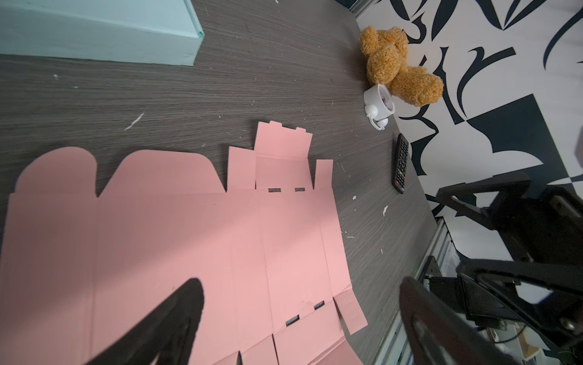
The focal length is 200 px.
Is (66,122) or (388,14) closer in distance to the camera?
(66,122)

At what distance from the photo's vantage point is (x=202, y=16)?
0.271 m

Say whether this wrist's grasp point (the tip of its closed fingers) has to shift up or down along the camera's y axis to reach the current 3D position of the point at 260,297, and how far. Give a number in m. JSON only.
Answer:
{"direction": "down", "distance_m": 0.074}

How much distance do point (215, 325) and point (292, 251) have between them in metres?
0.109

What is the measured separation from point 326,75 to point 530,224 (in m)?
0.388

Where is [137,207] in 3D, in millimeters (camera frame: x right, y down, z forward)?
(-138, 27, 173)

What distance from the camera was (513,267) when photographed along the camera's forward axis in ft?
0.486

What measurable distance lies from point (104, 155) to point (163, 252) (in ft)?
0.293

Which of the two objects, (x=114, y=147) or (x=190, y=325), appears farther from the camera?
(x=114, y=147)

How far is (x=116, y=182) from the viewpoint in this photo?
6.64 inches

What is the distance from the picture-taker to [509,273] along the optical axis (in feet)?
0.490

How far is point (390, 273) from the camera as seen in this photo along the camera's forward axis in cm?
39.5

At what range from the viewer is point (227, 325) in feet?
0.633

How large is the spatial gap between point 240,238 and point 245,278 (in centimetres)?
3.8

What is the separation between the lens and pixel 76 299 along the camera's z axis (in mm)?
139

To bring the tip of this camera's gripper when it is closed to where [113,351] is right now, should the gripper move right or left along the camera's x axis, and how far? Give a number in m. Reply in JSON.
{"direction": "left", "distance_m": 0.051}

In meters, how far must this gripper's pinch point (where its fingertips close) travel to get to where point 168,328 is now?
0.051

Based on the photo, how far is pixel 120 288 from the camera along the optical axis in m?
0.154

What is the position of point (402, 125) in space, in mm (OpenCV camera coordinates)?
(360, -157, 712)

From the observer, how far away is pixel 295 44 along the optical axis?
0.400 meters

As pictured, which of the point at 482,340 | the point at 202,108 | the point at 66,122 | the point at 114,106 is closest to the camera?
the point at 482,340

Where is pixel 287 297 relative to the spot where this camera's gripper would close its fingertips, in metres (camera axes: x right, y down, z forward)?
(-0.013, 0.086, 0.148)

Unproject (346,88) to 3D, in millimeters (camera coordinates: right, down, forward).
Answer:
(114, -192, 492)

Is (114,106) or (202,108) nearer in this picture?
(114,106)

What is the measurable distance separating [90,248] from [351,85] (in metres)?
0.530

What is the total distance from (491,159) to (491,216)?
0.482 m

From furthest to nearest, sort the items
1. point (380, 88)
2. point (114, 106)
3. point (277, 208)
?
point (380, 88) → point (277, 208) → point (114, 106)
